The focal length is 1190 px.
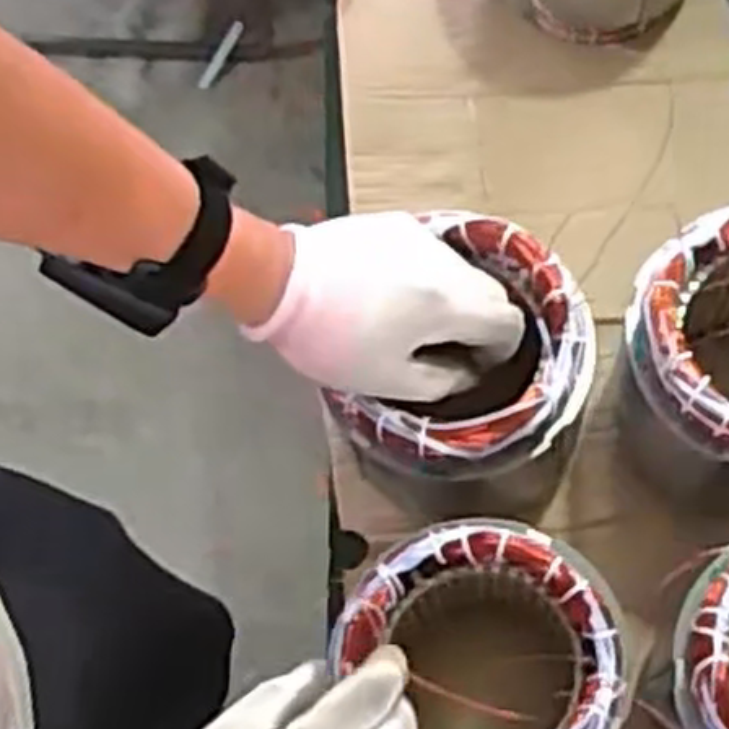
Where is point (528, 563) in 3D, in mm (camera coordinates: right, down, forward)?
(85, 104, 607)

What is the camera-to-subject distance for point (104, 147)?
0.497 m

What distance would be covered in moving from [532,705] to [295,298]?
288 millimetres

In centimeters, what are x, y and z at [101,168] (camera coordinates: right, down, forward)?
(-10.7, -8.0, 50.5)

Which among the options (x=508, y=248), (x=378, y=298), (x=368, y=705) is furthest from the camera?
(x=508, y=248)

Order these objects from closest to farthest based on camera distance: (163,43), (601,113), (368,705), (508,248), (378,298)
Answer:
(368,705) < (378,298) < (508,248) < (601,113) < (163,43)

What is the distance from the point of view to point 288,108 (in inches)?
70.42

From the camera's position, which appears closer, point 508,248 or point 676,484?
point 508,248

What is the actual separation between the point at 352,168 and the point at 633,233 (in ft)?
0.679

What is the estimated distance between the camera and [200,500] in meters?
1.721

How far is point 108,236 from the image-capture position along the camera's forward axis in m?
0.542

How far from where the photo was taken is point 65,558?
2.351 ft

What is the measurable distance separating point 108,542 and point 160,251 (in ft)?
1.044

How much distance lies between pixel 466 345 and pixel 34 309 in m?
1.274

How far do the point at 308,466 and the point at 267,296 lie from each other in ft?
3.707

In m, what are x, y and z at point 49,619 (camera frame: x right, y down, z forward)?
(-0.174, 0.142, 0.669)

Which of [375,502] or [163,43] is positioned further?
[163,43]

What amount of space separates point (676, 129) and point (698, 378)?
28.2 cm

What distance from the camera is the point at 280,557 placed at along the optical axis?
65.53 inches

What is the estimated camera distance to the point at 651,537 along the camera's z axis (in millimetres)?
750

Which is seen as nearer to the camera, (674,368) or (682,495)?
(674,368)

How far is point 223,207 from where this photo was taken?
1.929ft

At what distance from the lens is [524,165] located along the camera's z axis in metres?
0.858
